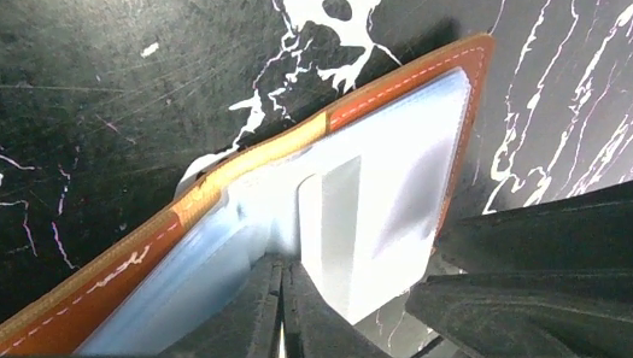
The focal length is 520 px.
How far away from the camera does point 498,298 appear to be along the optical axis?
13.8 cm

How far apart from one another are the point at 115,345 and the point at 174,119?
0.162ft

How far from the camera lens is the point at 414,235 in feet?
0.596

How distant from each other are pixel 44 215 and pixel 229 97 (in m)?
0.042

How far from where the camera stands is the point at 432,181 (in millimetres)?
168

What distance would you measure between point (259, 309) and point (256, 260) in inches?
1.22

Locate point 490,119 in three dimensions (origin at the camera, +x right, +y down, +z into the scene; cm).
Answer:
(6.3, -2.1, 19.5)

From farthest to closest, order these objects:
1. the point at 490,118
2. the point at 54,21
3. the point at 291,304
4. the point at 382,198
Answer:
the point at 490,118, the point at 382,198, the point at 291,304, the point at 54,21

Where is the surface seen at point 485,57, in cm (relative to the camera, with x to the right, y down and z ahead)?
(5.1, -3.6, 16.2)

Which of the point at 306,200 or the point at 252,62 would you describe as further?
the point at 306,200

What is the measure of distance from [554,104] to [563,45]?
1.35 inches

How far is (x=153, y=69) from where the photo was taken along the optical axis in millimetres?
91

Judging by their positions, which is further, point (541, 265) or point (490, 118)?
point (490, 118)

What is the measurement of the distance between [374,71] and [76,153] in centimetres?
7.5

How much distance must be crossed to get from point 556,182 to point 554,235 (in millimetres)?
153

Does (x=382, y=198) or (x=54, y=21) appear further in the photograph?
(x=382, y=198)

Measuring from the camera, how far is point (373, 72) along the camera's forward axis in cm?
13.3

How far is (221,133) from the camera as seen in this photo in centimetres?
11.1

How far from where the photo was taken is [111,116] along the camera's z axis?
91mm

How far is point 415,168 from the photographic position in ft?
0.510

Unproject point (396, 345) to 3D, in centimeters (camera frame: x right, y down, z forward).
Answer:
(4.3, 9.1, 28.4)

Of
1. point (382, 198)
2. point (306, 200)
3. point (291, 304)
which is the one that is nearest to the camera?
point (291, 304)

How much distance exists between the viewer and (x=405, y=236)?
17.8 cm
